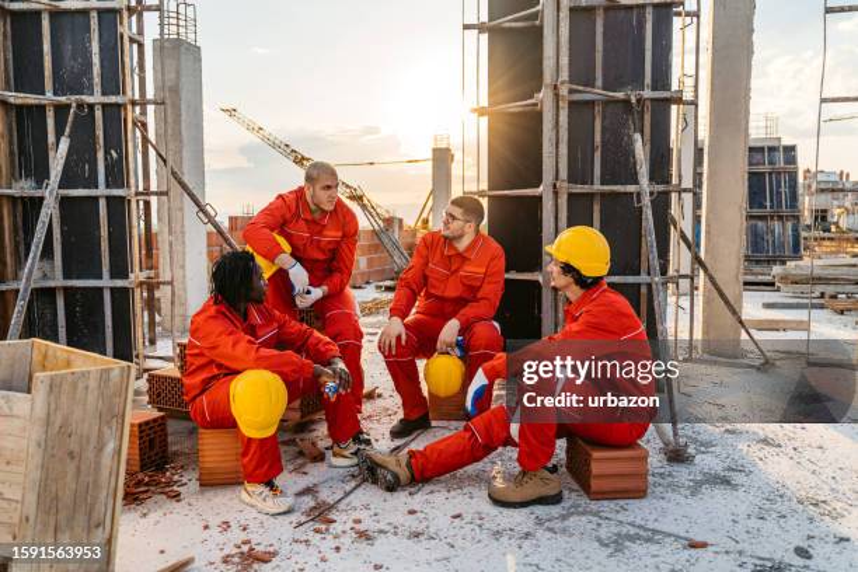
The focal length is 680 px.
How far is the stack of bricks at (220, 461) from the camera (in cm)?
396.9
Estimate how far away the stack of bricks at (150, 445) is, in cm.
423.4
